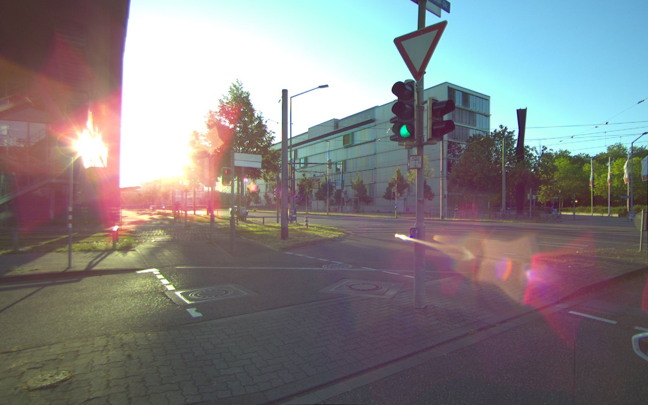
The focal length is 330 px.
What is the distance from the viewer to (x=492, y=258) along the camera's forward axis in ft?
30.1

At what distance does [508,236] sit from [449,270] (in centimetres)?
911

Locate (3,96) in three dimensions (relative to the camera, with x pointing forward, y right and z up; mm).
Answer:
(24278, -23567, 7657)

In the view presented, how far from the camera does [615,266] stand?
7.17 meters

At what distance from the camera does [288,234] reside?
1525cm

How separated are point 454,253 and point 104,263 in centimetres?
984

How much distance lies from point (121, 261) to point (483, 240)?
12.8 m

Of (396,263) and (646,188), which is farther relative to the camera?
(646,188)

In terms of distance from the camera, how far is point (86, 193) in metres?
25.5

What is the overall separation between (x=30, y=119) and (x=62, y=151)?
28026mm

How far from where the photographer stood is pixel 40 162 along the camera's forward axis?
83.9 feet

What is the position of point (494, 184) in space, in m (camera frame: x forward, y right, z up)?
(60.69, 30.64, 3.64)

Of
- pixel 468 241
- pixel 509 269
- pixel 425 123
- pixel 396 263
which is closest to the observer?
pixel 425 123

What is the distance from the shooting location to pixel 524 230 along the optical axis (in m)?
17.3

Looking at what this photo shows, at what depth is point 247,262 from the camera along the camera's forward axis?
909 centimetres

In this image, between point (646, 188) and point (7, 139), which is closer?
point (7, 139)

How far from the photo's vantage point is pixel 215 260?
31.7 feet

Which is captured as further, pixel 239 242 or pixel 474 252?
pixel 239 242

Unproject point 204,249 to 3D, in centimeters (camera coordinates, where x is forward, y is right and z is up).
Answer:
(1157, -425, -149)

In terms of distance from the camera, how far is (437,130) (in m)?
4.67

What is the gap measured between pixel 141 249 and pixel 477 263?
10.5 m

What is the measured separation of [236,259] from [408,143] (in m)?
6.40

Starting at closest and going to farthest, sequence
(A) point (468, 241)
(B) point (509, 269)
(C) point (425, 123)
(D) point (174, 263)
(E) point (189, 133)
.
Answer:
(C) point (425, 123), (B) point (509, 269), (D) point (174, 263), (A) point (468, 241), (E) point (189, 133)
